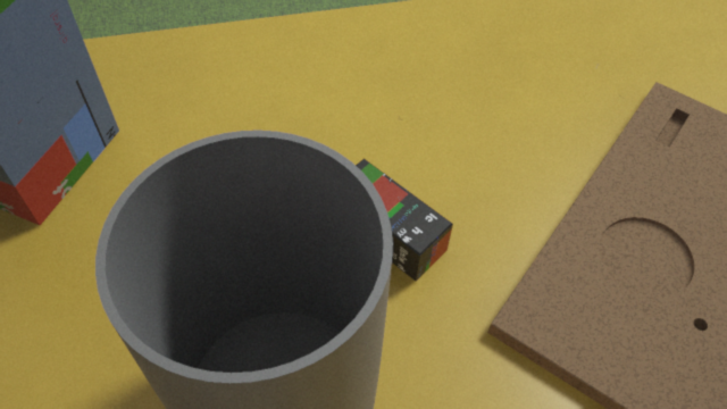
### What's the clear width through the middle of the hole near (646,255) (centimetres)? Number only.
4.7

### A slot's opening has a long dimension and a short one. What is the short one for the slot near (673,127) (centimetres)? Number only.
0.8

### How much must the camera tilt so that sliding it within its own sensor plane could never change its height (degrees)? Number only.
35

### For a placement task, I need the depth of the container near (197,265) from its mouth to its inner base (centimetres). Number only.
12.9

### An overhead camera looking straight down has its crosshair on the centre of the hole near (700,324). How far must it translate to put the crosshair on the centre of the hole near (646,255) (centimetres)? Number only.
4.1

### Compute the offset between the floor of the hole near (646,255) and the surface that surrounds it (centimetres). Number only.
0.3

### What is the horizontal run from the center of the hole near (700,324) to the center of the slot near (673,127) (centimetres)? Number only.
12.6

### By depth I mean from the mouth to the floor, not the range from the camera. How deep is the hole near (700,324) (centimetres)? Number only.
0.6

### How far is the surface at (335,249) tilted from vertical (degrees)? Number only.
0

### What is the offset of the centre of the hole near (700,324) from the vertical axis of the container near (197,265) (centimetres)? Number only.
20.1

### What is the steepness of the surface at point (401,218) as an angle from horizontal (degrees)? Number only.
0

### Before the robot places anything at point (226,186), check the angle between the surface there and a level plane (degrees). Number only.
90

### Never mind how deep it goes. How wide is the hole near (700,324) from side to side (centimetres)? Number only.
0.7

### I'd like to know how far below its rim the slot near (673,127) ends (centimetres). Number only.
0.7

